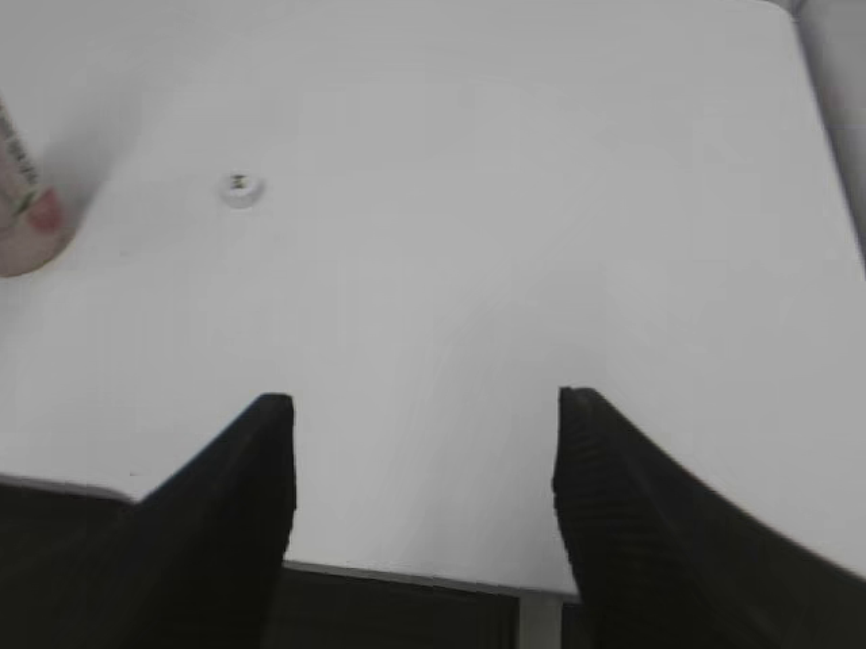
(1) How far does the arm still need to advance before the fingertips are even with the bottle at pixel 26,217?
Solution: 0.296m
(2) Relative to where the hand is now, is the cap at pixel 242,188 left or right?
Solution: Left
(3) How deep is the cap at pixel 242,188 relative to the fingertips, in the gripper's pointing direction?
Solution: 0.376m
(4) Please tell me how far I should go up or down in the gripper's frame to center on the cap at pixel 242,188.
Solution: Down 0.053m
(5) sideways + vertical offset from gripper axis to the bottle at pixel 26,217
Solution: Left 0.238m / down 0.049m
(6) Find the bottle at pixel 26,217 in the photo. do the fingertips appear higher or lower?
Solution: Lower
